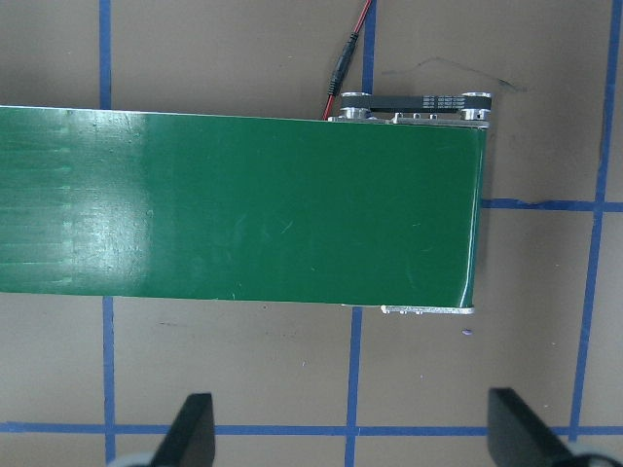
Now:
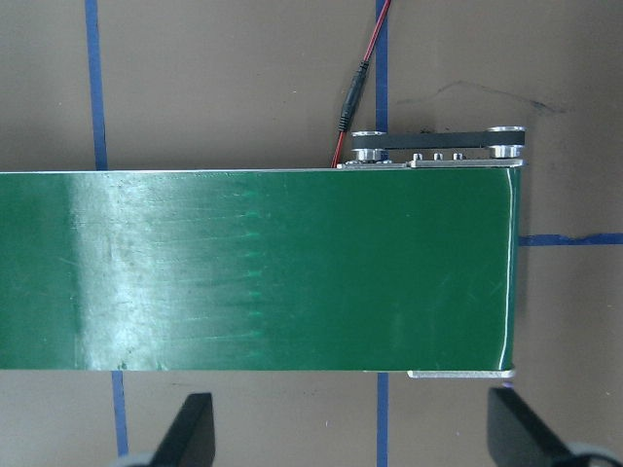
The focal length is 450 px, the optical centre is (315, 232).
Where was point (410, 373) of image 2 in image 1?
[383, 307]
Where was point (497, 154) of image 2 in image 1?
[467, 116]
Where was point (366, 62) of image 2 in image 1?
[356, 34]
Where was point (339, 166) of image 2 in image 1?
[329, 118]
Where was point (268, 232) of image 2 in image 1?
[263, 174]
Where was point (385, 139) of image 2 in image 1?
[371, 100]
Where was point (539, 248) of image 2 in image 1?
[499, 210]
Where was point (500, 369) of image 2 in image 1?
[462, 306]
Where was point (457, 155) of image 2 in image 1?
[433, 115]
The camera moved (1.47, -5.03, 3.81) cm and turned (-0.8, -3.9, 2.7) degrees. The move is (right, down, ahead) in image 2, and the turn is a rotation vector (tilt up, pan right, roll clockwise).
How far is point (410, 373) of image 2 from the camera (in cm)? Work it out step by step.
In image 1: (383, 307)
Lens distortion: small
With the camera's turn undone = (383, 307) rotated by (0.8, 3.9, -2.7) degrees = (418, 297)
Parallax in y = 297 - 373 = -76 px
Pixels from centre = 297 - 232 = 65 px
Depth = (focal length × move down - pixels from centre × move ahead) / parallax = (450 × (-5.03) - 65 × 3.81) / (-76) = (-2263.5 - 247.65) / (-76) = -2511.15 / (-76) = 33.0 cm
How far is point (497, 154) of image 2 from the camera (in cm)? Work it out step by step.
In image 1: (467, 116)
Lens distortion: small
With the camera's turn undone = (467, 116) rotated by (0.8, 3.9, -2.7) degrees = (497, 98)
Parallax in y = 98 - 154 = -56 px
Pixels from centre = 98 - 232 = -134 px
Depth = (focal length × move down - pixels from centre × move ahead) / parallax = (450 × (-5.03) - (-134) × 3.81) / (-56) = (-2263.5 - (-510.54)) / (-56) = -1752.96 / (-56) = 31.3 cm
